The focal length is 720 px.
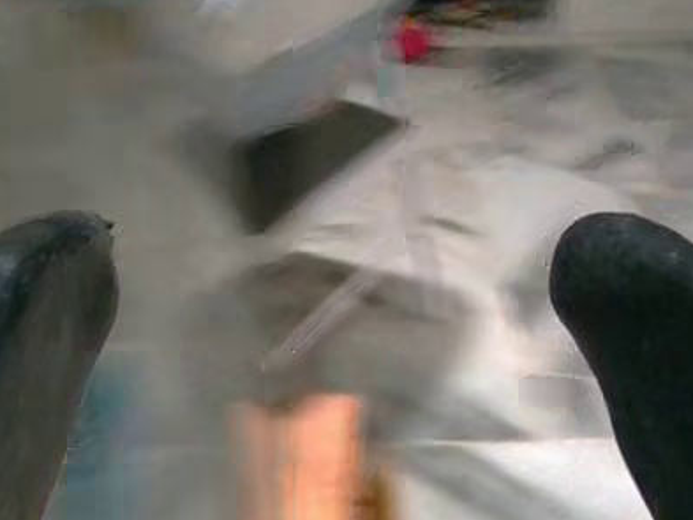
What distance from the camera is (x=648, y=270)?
86 mm

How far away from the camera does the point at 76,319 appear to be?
0.279 feet

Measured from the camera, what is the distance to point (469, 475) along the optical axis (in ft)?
3.351

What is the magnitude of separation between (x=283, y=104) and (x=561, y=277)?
840mm

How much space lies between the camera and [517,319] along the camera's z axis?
1.259 m

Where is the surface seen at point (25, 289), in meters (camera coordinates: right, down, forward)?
(-0.032, 0.003, 0.071)

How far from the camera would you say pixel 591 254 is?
0.098 metres

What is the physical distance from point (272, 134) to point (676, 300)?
2.990 ft

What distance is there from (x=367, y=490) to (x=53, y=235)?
875 mm

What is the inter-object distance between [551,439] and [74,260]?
106.7cm

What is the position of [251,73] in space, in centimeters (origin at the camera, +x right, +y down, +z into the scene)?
(-10.8, -21.1, 79.7)

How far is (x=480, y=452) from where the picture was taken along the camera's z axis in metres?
1.050

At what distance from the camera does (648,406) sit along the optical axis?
0.085m

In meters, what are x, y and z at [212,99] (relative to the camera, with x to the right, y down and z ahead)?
(-0.146, -0.175, 0.770)

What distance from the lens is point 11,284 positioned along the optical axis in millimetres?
70

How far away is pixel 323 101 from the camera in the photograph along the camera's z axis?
1002 mm
